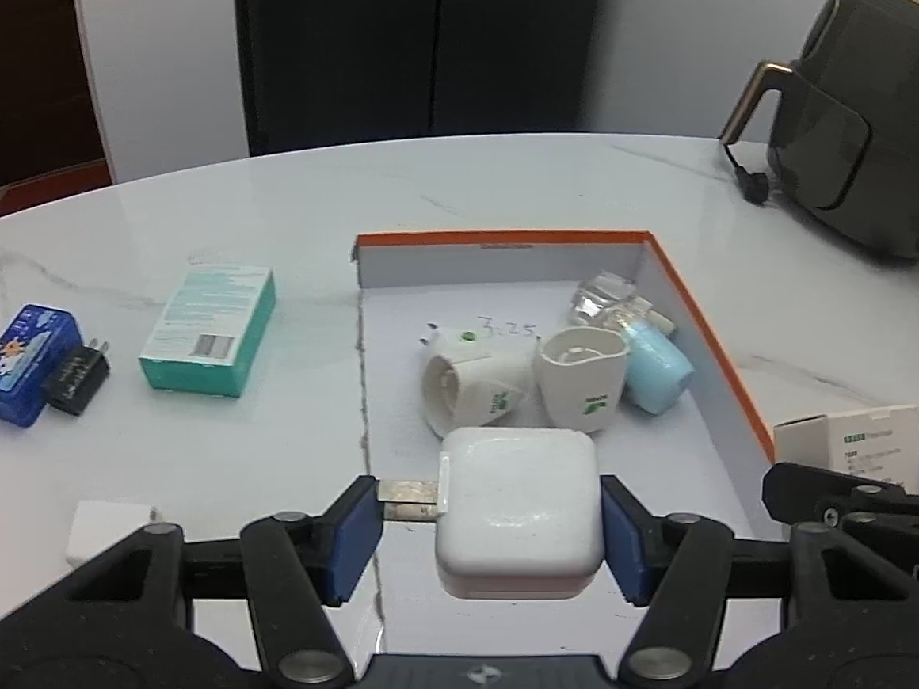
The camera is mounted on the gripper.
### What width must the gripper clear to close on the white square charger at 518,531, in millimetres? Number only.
38

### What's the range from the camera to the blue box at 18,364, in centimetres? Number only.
31.5

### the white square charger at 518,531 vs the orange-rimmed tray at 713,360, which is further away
orange-rimmed tray

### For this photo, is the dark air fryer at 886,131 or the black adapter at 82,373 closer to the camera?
black adapter

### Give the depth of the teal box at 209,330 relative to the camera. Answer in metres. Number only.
0.358

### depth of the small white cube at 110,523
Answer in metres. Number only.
0.261

